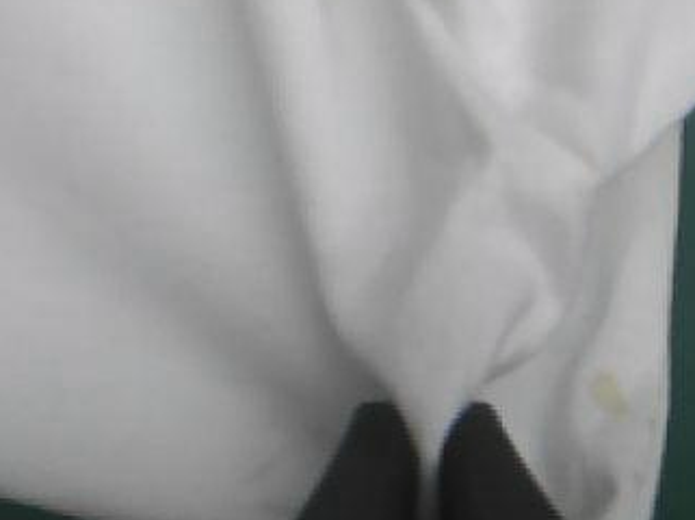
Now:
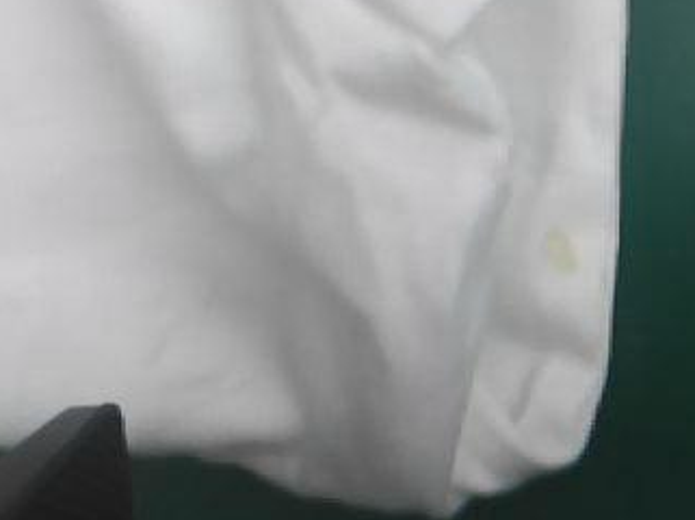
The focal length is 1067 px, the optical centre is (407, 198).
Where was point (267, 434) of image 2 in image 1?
out of view
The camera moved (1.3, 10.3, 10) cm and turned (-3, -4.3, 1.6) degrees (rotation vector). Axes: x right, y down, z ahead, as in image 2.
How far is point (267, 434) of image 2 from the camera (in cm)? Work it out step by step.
Match in image 1: out of view, so can't triangulate
Depth by eye ≈ 14.6 cm
